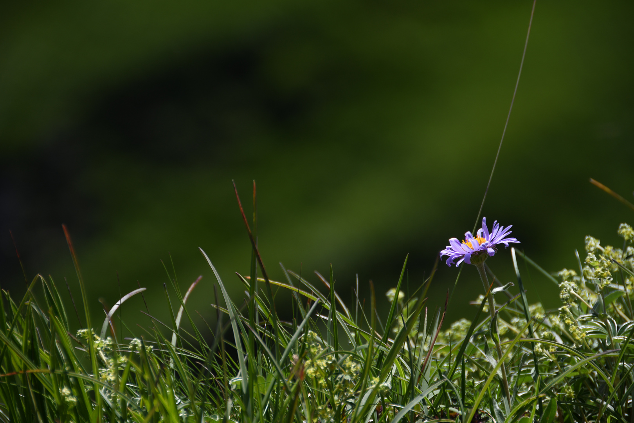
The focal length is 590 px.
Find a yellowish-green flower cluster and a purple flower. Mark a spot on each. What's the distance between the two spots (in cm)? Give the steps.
Yellowish-green flower cluster: at (570, 323), depth ≈ 28.0 cm
Purple flower: at (477, 244), depth ≈ 28.0 cm
Offset in the image plane ≈ 5.9 cm
Depth offset = 28.0 - 28.0 = 0.0 cm
Total distance = sqrt(offset in the image plane^2 + depth offset^2) = sqrt(5.9^2 + 0.0^2) = 5.9 cm
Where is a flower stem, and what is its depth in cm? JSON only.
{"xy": [494, 338], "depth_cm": 26.8}
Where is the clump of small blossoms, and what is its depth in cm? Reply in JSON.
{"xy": [105, 356], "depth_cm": 30.0}
